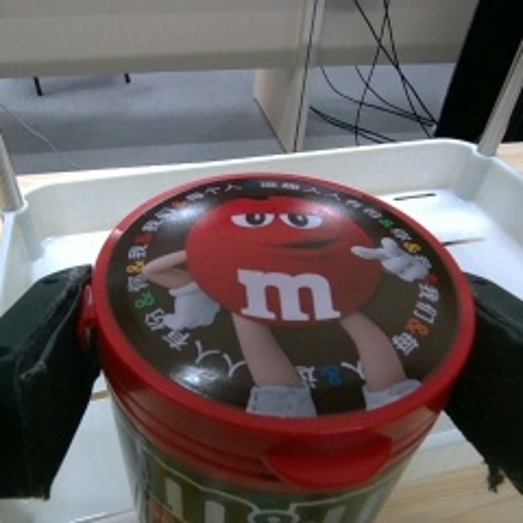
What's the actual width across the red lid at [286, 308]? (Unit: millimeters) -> 56 millimeters.
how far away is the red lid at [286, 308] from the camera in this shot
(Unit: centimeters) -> 7.2 centimeters.
